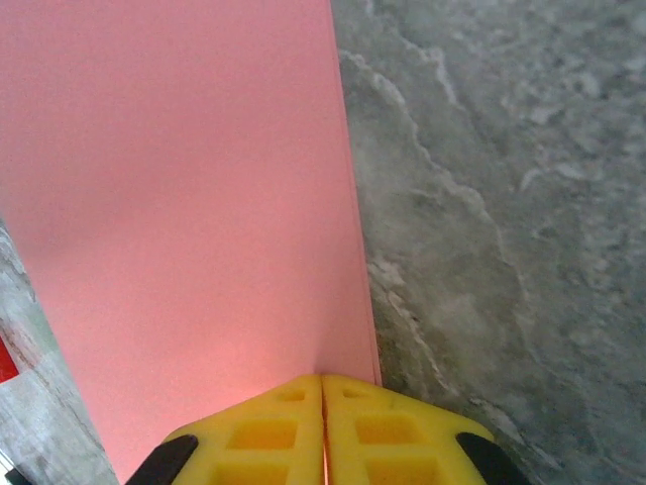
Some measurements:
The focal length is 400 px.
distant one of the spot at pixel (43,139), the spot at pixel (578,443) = The spot at pixel (43,139)
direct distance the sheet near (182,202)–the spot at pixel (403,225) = 52 mm
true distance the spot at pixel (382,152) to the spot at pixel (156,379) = 109 mm
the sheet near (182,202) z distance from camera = 91 mm
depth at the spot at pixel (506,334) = 64 mm
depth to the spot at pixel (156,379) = 129 mm
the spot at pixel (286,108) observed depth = 70 mm
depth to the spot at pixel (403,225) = 67 mm
